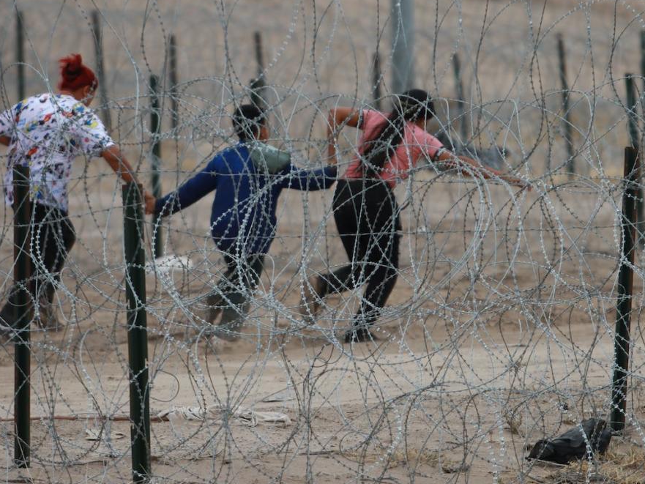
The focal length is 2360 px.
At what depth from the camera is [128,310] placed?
7.43 meters

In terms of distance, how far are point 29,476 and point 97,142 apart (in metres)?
2.52

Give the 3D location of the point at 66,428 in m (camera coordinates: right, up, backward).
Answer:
(-1.01, -0.74, -9.34)

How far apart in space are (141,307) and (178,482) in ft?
2.84

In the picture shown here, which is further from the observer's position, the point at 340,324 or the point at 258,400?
the point at 340,324

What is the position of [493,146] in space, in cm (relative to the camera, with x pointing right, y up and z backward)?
(68, 38, -946)

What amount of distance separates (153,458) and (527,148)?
20.1m

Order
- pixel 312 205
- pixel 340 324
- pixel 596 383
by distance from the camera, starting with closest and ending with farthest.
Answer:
pixel 596 383, pixel 340 324, pixel 312 205

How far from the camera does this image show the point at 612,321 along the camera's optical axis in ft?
47.1

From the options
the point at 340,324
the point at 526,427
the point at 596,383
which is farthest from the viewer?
the point at 340,324

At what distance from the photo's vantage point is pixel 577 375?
1150cm

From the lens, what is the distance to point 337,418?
984 cm

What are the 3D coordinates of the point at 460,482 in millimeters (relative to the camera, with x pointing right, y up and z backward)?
(496, -866, -8514)

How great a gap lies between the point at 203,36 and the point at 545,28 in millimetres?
9498

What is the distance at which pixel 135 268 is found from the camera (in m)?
7.70

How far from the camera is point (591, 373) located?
1149 centimetres

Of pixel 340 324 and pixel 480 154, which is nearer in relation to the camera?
pixel 480 154

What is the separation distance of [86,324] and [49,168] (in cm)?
188

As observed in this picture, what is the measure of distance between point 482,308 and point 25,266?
1603 mm

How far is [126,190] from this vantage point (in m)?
7.64

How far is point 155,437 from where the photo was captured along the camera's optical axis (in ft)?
29.9

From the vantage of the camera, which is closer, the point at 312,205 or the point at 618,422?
the point at 618,422

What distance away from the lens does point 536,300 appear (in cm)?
751
